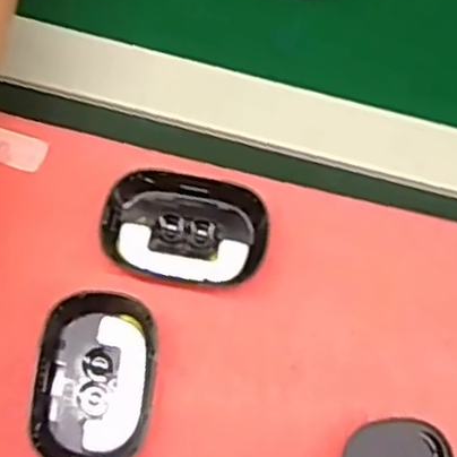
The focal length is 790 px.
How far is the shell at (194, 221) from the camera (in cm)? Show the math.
Endpoints: (101, 215), (267, 244)
Actual span ≈ 9.2 cm
Span in pixels = √((267 - 101)² + (244 - 215)²) = 169 px
Distance from the camera = focal length × actual span / span in pixels = 790 × 9.2 / 169 = 43.0 cm
